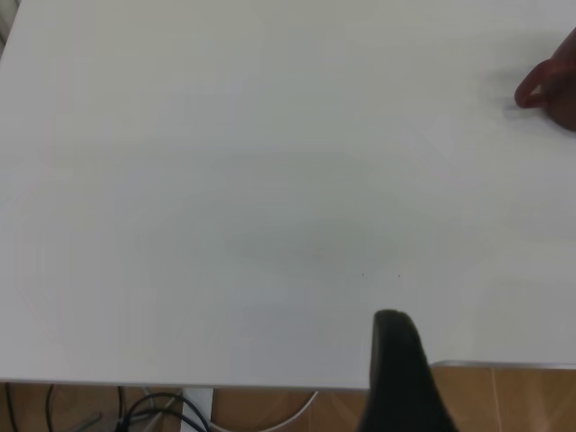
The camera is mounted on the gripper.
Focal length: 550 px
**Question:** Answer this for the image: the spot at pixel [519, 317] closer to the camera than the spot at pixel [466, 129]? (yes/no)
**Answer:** Yes

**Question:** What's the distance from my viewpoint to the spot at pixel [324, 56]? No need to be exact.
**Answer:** 61 centimetres

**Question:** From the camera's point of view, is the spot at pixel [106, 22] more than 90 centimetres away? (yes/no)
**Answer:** No

